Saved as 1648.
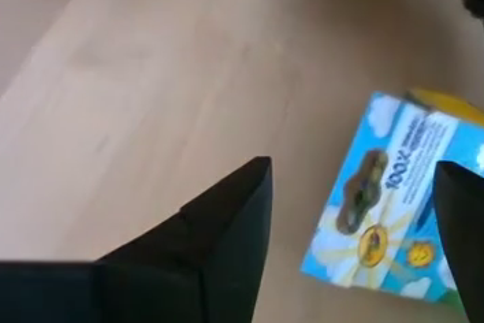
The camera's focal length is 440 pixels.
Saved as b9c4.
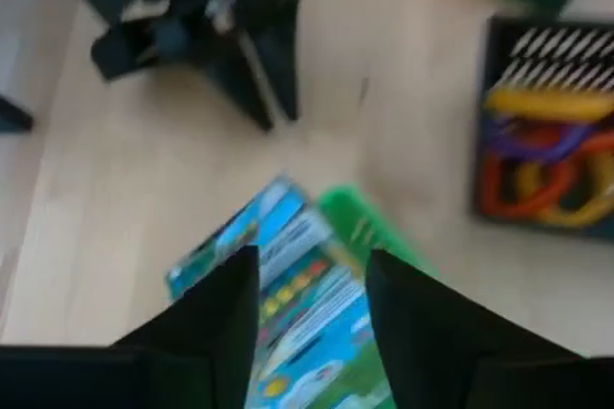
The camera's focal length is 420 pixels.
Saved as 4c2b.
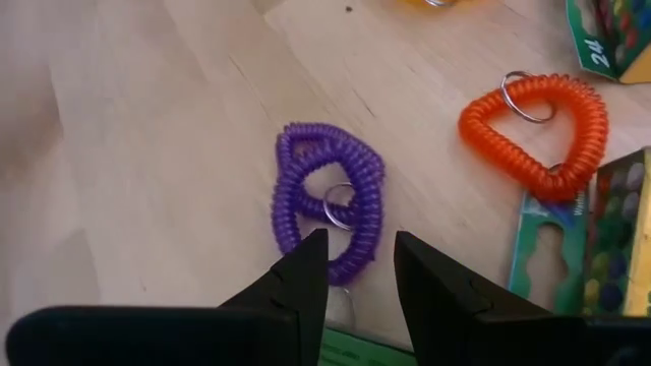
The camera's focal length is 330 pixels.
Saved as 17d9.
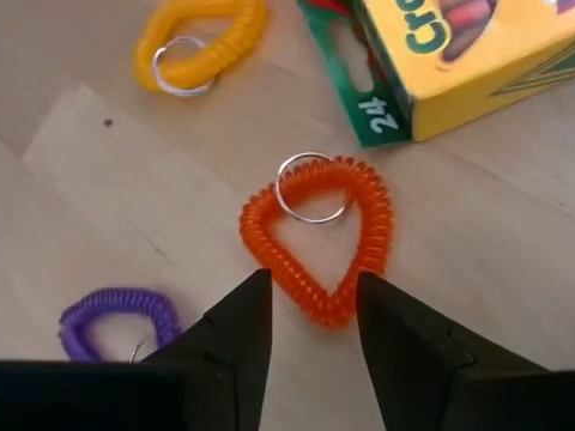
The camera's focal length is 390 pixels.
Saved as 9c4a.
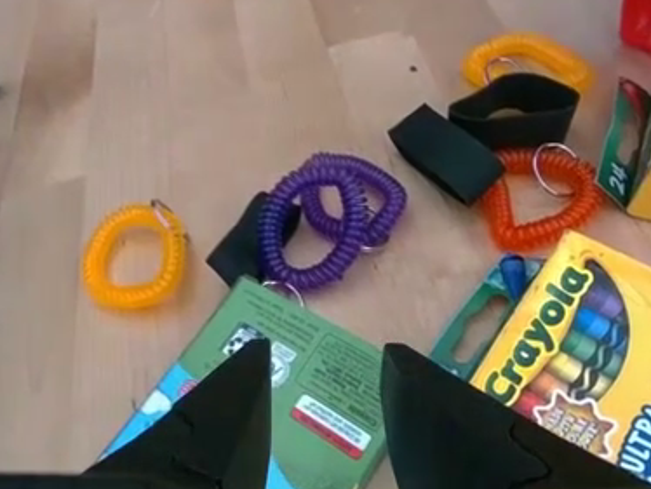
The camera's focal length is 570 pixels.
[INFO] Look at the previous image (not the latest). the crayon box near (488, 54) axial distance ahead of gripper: 0.6 centimeters
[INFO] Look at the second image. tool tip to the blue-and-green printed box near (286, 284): 5.7 centimeters
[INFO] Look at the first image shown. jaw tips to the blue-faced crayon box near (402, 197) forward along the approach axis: 4.5 centimeters
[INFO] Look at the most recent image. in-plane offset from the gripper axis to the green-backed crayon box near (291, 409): left by 0.3 centimeters; down by 4.7 centimeters
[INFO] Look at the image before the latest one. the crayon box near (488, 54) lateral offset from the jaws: right by 4.2 centimeters
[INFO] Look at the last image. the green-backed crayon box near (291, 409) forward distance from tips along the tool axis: 5.6 centimeters
